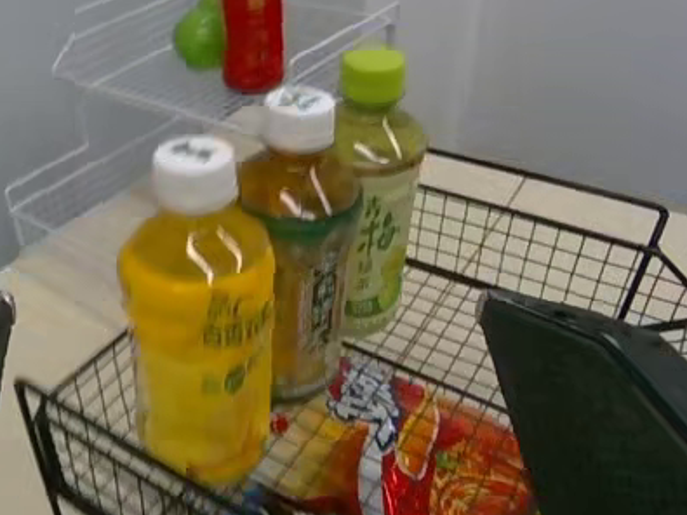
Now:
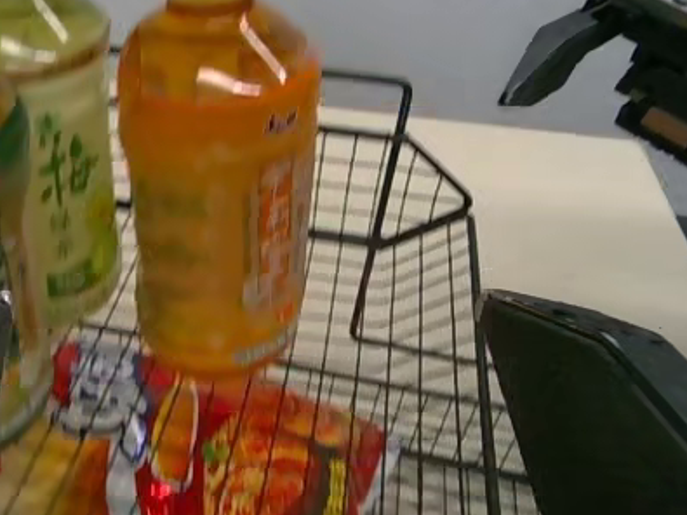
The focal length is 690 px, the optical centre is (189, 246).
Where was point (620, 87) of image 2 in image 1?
out of view
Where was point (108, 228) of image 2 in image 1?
[396, 277]
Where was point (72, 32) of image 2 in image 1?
[402, 145]
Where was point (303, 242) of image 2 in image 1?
hidden
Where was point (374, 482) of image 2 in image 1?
out of view
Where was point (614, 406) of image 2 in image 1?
on the gripper
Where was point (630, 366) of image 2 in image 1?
on the gripper
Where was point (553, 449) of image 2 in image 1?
on the gripper
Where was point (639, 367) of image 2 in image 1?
on the gripper
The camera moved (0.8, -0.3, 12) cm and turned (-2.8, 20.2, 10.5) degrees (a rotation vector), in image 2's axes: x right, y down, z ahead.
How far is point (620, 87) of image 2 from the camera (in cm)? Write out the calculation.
In image 1: out of view, so can't triangulate
Depth by eye ≈ 25.7 cm
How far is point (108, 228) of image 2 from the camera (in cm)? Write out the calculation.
In image 1: (396, 277)
Lens distortion: small
With the camera's turn undone = (396, 277) rotated by (2.8, -20.2, -10.5) degrees = (147, 228)
Parallax in x = 147 - 108 = 39 px
Pixels from centre = 147 - 189 = -42 px
Depth = (focal length * move right - pixels from centre * move ahead) / parallax = (690 * 0.8 - (-42) * 12) / 39 = (552 - (-504)) / 39 = 1056 / 39 = 27.1 cm
